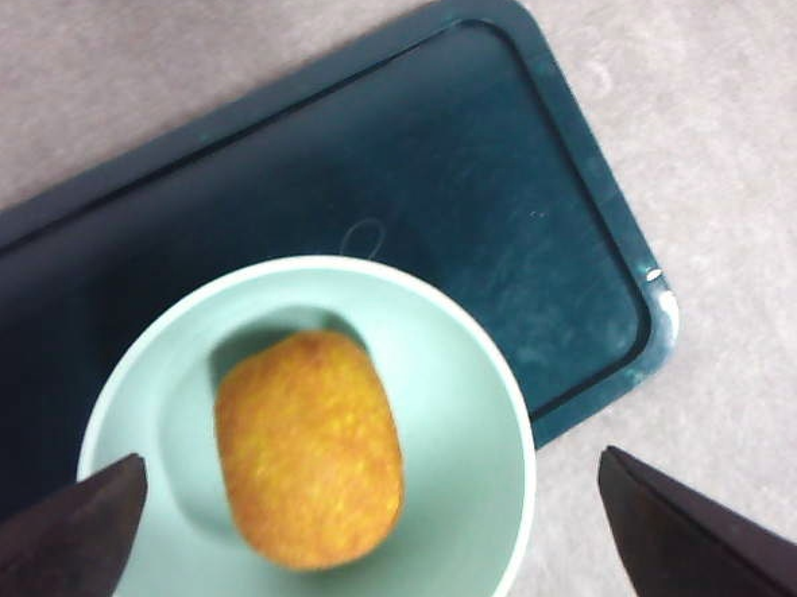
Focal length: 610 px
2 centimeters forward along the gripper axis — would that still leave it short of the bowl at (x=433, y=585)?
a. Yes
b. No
a

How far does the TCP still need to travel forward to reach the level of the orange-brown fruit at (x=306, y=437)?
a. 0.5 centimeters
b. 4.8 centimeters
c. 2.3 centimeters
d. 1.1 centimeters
b

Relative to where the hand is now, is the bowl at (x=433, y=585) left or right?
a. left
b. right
b

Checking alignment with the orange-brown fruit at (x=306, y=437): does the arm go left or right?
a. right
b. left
b

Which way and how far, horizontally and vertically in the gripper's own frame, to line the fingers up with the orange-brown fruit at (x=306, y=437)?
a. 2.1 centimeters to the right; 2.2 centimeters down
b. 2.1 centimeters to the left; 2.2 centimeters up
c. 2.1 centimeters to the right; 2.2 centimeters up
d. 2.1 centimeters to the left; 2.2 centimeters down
d

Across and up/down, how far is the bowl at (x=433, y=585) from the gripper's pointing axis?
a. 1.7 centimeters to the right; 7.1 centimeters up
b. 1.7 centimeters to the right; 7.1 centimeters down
b

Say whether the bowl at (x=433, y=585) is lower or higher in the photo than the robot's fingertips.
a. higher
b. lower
b

